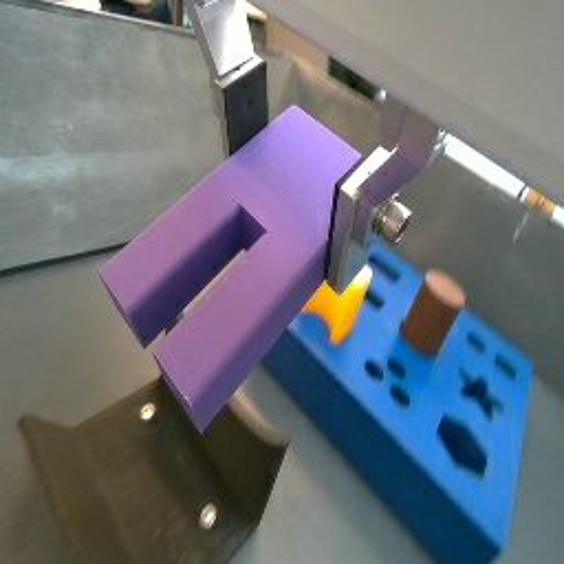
* **camera-to-fixture @ <155, 474> distance:** 23.5cm
* **viewer distance to the brown cylinder @ <439, 313>:** 32.1cm
* **depth at the yellow block @ <333, 309>:** 31.7cm
* **depth margin the board @ <430, 419> over the point at <243, 355>:** 17.2cm
